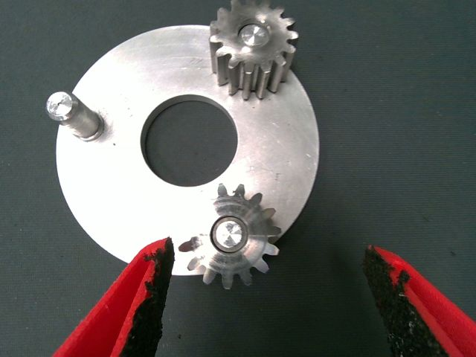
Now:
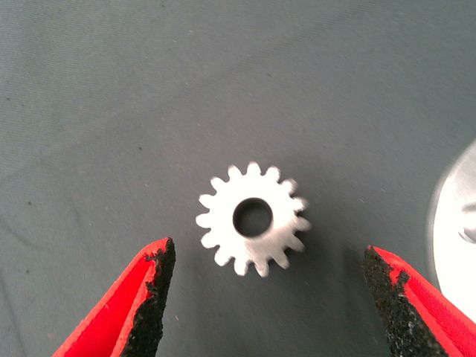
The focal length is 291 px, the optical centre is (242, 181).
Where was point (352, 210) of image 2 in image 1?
[5, 136]
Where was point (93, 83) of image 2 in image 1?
out of view
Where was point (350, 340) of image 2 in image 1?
[2, 240]
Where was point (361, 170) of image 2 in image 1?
[13, 104]
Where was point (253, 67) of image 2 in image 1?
out of view
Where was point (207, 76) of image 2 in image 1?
out of view
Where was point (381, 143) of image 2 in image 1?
[31, 80]
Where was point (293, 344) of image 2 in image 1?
out of view
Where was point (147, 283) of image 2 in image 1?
on the gripper
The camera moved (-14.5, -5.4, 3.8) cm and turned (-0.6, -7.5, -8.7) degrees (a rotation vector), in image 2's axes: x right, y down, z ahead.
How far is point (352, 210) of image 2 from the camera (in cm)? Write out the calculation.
In image 1: (5, 136)
Lens distortion: small
Corrected for the turn = (5, 136) rotated by (0.6, 7.5, 8.7) degrees = (71, 107)
Shift in x = 71 − 352 = -281 px
Pixels from centre = 71 − 242 = -171 px
Depth = (focal length × move right − pixels from centre × move ahead) / shift = (291 × (-14.5) − (-171) × 3.8) / (-281) = (-4219.5 − (-649.8)) / (-281) = -3569.7 / (-281) = 12.7 cm
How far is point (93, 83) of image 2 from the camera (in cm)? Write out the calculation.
In image 1: out of view, so can't triangulate
Depth by eye ≈ 14.7 cm
